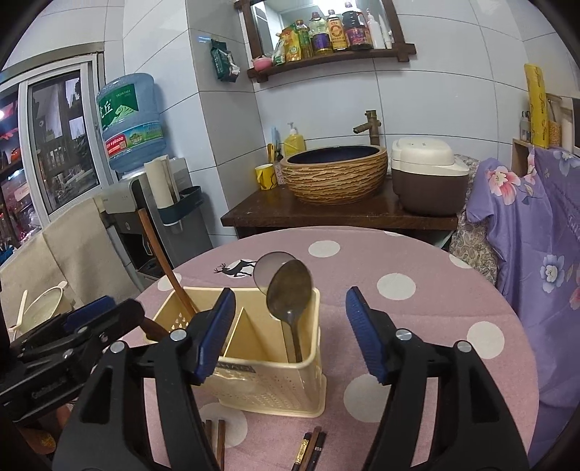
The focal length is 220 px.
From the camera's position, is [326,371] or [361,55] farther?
[361,55]

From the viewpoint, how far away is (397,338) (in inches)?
2.85

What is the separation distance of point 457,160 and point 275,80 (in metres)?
0.86

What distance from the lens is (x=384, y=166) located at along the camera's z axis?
0.64 meters

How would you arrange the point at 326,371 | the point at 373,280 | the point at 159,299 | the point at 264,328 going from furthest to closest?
the point at 159,299 > the point at 373,280 > the point at 326,371 > the point at 264,328

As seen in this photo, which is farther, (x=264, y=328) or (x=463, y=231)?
(x=463, y=231)

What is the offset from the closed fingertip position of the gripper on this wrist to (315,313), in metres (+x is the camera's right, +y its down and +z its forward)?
(0.016, 0.018, 0.018)

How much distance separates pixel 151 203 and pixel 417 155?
824mm

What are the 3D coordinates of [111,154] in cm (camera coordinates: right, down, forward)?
(-66.7, -29.8, 59.2)

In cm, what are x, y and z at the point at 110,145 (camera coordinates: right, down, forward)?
(-66.5, -33.0, 57.3)

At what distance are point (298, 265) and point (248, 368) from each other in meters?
0.08

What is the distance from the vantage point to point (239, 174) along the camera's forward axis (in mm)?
897

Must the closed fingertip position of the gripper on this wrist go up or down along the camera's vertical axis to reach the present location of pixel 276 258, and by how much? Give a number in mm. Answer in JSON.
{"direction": "up", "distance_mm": 19}

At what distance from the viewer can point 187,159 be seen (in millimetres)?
800

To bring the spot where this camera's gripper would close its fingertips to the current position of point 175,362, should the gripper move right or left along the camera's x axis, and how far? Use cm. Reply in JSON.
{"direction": "left", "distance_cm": 4.1}

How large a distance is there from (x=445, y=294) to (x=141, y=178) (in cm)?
87.5

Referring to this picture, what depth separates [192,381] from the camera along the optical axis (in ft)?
0.20

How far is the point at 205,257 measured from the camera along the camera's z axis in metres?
0.55

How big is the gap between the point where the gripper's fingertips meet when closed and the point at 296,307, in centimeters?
3.7

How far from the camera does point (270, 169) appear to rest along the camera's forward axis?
0.96m

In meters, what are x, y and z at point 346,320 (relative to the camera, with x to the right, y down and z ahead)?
(0.083, 0.130, 0.309)

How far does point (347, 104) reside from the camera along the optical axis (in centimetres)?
84.1

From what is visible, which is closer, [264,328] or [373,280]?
[264,328]

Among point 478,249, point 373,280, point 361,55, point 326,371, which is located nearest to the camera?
point 326,371

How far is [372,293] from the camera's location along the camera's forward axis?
345 mm

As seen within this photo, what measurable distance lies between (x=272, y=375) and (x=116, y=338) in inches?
4.01

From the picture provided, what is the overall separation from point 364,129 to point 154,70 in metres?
0.93
